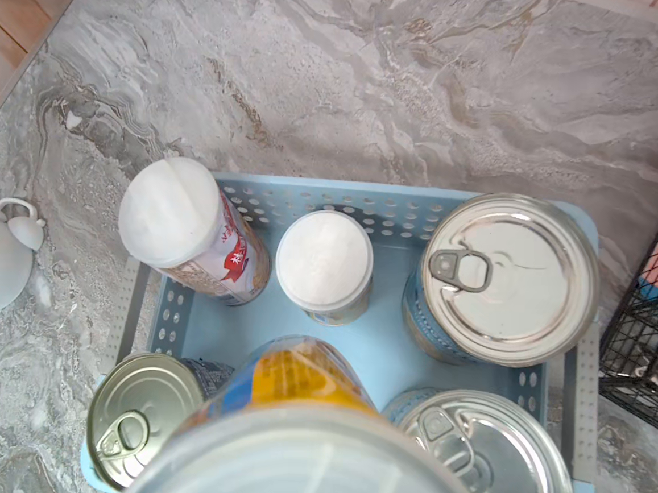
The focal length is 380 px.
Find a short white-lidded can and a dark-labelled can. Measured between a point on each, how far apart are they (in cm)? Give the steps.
Short white-lidded can: pixel (325, 260), depth ≈ 25.5 cm
Dark-labelled can: pixel (139, 416), depth ≈ 22.1 cm
Difference across the image ≈ 13.9 cm
Depth difference = 25.5 − 22.1 = 3.4 cm
Total distance = √(difference across the image² + depth difference²) = √(13.9² + 3.4²) = 14.3 cm
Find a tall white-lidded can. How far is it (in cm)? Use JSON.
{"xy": [171, 215], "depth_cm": 23.3}
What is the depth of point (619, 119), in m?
0.32
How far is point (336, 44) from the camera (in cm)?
38.6
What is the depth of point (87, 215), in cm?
39.3
